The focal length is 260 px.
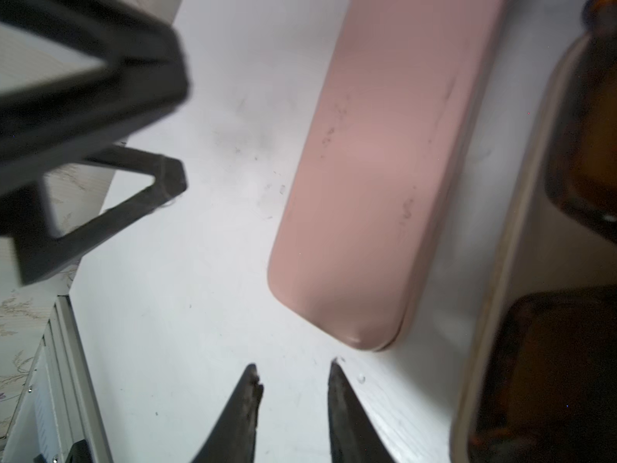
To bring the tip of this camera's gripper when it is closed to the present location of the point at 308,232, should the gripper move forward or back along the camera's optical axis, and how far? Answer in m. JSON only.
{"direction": "forward", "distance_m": 0.035}

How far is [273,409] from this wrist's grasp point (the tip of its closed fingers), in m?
0.076

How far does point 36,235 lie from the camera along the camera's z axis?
3.75 inches

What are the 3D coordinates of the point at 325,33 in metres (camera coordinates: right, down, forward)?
(0.010, -0.121, 0.171)

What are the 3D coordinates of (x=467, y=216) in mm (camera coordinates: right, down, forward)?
(67, -6, 117)

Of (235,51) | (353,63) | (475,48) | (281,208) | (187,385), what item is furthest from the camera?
(235,51)

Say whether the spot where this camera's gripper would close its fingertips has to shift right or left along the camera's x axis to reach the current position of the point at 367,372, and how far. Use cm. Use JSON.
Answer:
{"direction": "right", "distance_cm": 3.7}

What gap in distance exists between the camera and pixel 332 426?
0.096 metres

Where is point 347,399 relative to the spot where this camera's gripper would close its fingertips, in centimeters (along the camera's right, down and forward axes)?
(2.0, -0.5, -1.8)

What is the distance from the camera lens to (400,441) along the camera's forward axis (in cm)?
11.9

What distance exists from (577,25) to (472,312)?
0.109 meters

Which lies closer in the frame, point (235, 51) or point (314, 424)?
point (314, 424)

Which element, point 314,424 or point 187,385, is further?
point 187,385

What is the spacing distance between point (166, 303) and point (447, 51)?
0.250m

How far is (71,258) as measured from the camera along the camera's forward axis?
0.100 meters

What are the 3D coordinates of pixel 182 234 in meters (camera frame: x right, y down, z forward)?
(-0.114, 0.002, 0.224)

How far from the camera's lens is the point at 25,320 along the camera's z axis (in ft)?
1.160

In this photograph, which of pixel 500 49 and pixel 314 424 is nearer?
pixel 500 49

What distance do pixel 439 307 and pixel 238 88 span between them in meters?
0.203

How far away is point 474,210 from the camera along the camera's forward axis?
116 millimetres

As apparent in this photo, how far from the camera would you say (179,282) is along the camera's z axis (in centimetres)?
21.7

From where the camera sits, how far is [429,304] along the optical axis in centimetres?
12.0

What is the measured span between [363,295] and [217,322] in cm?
12.3

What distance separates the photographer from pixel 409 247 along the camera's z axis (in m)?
0.104

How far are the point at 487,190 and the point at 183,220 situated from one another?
0.716 ft

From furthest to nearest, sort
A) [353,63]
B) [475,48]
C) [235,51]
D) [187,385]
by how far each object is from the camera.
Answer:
[235,51] → [187,385] → [353,63] → [475,48]

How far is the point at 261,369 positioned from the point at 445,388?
0.100 metres
